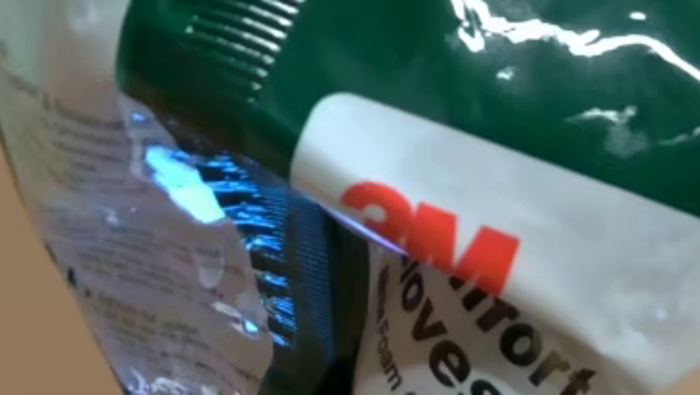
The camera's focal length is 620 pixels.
So how far away from us is the point at (500, 48) in this picture (centimetres)? Reply in plain English.
Looks like 5.7 centimeters.
What distance is the point at (540, 46) from the camera at (centimetres)? Reply in plain English.
It's roughly 5.7 centimeters from the lens.
From the camera, how far is the point at (401, 159) (centimetres)? Reply in plain English.
It's 6.1 centimeters away.
What is the depth value of the point at (502, 216) (centimetres)? Reply in plain English.
It's roughly 6.0 centimeters from the lens.
What is the distance between the camera and the point at (473, 210) (centimetres)? Reply in plain English.
That's 6.0 centimeters.
how far is it the point at (473, 210) to the point at (527, 207)
Give it in centimetres. Reply in plain English.
It comes to 0.5 centimeters.
